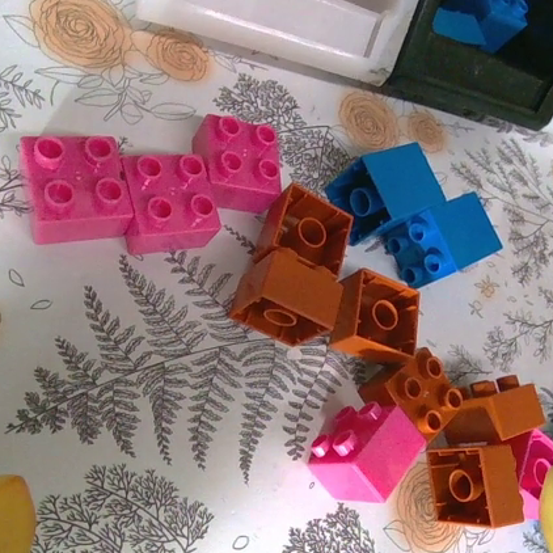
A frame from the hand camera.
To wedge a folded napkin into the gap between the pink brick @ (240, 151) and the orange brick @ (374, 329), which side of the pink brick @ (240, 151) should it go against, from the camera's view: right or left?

right

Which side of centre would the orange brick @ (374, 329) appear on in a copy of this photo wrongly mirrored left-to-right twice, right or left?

right

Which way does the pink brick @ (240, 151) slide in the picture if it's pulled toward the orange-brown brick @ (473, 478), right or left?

right

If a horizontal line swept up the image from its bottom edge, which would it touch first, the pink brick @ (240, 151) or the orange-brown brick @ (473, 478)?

the orange-brown brick

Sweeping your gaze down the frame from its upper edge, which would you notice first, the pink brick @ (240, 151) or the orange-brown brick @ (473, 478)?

the pink brick

